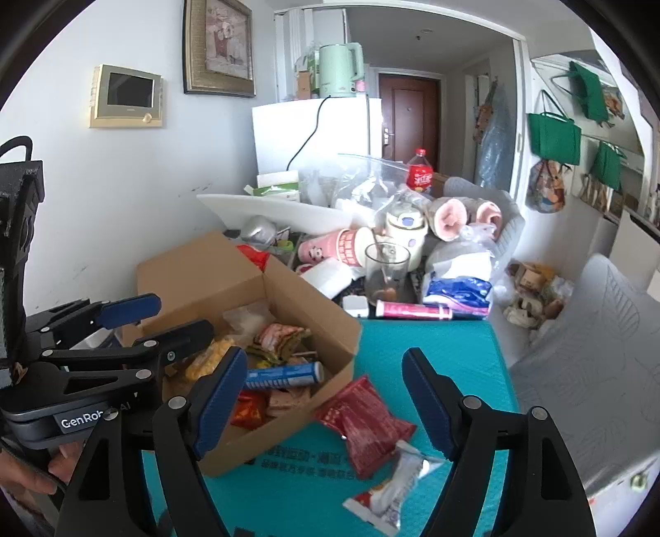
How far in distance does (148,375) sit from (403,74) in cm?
398.8

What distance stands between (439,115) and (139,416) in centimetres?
409.0

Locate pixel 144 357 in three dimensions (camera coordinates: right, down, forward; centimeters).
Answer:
(-8.1, 3.4, 8.9)

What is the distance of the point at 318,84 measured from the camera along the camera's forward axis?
0.87 metres

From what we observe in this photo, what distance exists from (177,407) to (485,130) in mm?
2364

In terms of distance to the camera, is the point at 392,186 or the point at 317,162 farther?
the point at 317,162

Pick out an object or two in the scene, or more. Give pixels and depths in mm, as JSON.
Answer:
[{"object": "dark red snack packet", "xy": [362, 421], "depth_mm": 270}, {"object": "white packet", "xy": [392, 491], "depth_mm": 178}, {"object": "blue tube", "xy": [284, 376], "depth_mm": 300}, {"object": "open cardboard box", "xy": [289, 297], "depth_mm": 380}, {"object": "teal mat", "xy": [446, 351], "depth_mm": 374}, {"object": "pink tube", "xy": [412, 310], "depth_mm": 446}]

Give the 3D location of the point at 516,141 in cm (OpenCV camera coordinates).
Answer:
(131.9, -96.5, 117.2)

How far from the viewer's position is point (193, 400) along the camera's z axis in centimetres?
7.3

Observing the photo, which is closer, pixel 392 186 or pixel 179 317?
pixel 179 317

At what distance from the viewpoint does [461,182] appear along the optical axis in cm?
69.7

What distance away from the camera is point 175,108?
0.51 m

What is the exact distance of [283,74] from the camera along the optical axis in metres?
1.17

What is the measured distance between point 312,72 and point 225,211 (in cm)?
82.8

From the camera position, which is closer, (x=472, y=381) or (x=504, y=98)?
(x=472, y=381)

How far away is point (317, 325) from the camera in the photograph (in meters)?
0.34

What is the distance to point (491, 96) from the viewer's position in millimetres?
1350

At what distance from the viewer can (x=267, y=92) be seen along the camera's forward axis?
1.10 meters
